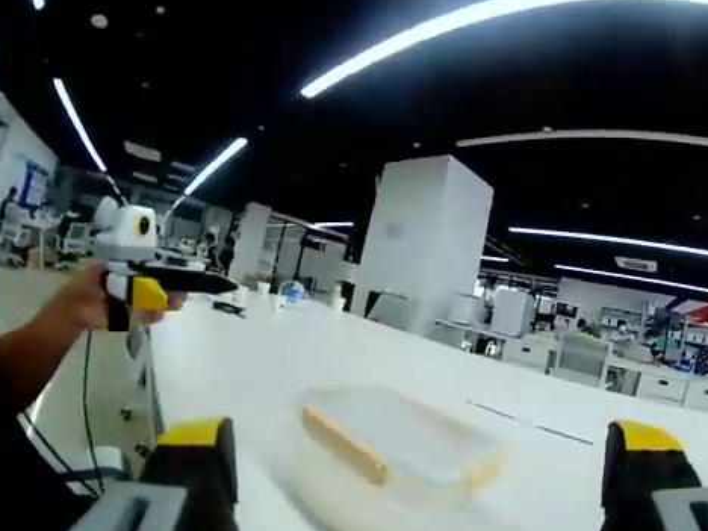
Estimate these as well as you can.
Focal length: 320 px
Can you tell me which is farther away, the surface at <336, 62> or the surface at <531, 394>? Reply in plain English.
Comparing how far the surface at <336, 62> and the surface at <531, 394> are from the camera, the farther is the surface at <336, 62>.

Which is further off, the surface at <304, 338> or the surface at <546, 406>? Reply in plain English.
From the camera's viewpoint, the farther of the surface at <304, 338> and the surface at <546, 406> is the surface at <304, 338>.

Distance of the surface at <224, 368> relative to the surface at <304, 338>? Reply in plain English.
The Euclidean distance from the surface at <304, 338> to the surface at <224, 368> measures 0.431 m.

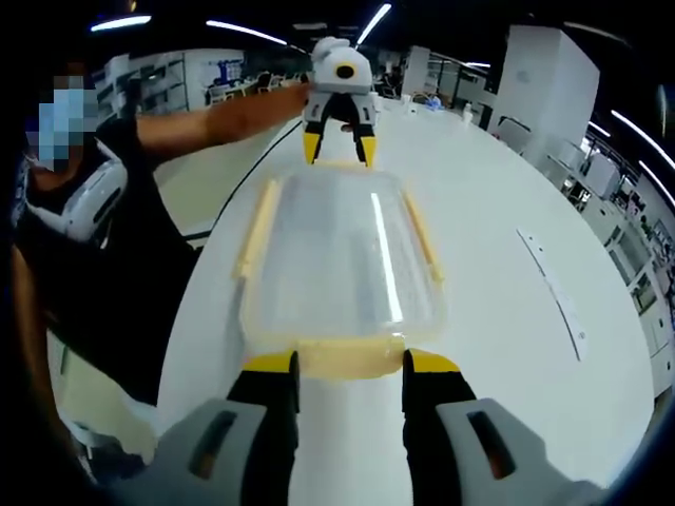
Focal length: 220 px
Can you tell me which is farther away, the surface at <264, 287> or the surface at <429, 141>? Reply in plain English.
Comparing how far the surface at <264, 287> and the surface at <429, 141> are from the camera, the farther is the surface at <429, 141>.

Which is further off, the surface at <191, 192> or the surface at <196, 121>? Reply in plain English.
From the camera's viewpoint, the farther of the surface at <191, 192> and the surface at <196, 121> is the surface at <191, 192>.

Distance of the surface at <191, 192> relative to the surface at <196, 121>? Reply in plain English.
The Euclidean distance from the surface at <196, 121> to the surface at <191, 192> measures 2.047 m.

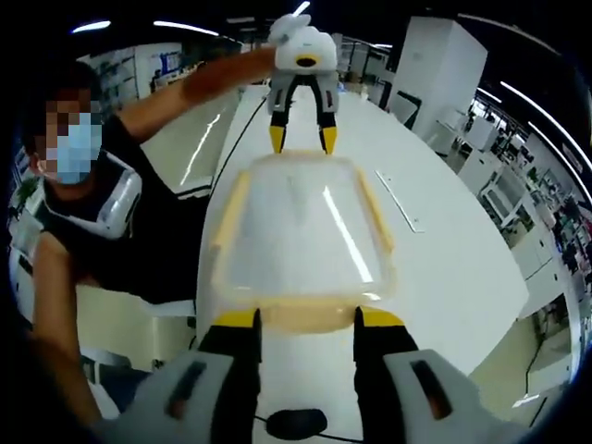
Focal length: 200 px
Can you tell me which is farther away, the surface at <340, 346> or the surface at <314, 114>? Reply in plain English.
Comparing how far the surface at <340, 346> and the surface at <314, 114> are from the camera, the farther is the surface at <314, 114>.

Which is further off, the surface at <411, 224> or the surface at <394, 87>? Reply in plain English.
From the camera's viewpoint, the farther of the surface at <411, 224> and the surface at <394, 87> is the surface at <394, 87>.

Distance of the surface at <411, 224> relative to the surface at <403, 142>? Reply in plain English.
The Euclidean distance from the surface at <403, 142> to the surface at <411, 224> measures 0.676 m.

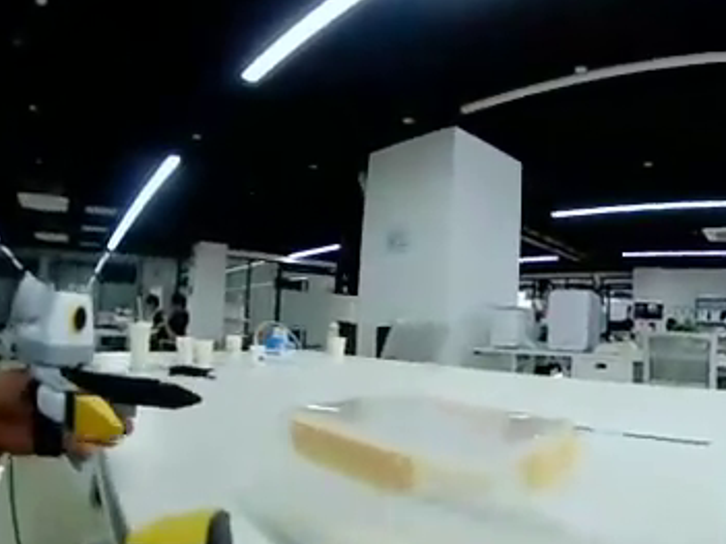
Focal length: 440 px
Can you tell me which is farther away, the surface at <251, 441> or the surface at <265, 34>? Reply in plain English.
Comparing how far the surface at <251, 441> and the surface at <265, 34> are from the camera, the farther is the surface at <265, 34>.

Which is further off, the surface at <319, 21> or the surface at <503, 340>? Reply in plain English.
From the camera's viewpoint, the farther of the surface at <319, 21> and the surface at <503, 340> is the surface at <503, 340>.

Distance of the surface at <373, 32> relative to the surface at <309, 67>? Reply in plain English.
The Euclidean distance from the surface at <309, 67> to the surface at <373, 32> measures 0.642 m.

